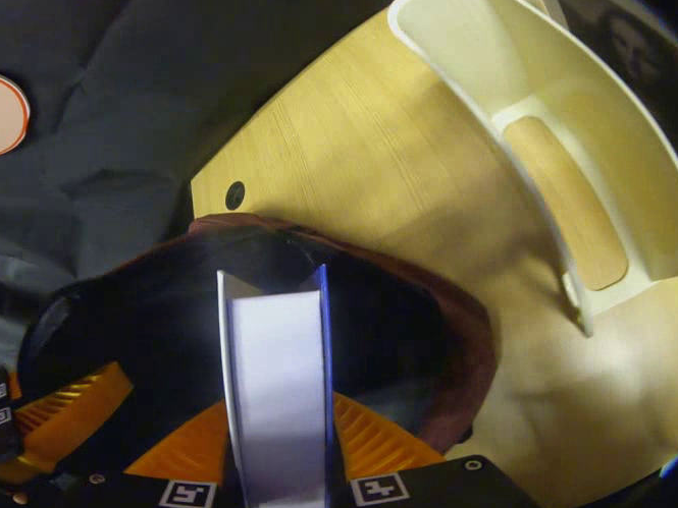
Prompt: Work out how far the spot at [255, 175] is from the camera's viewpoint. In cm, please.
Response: 50.8

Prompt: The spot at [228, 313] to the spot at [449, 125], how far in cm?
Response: 33.3

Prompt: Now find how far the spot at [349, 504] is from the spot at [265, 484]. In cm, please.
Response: 5.3

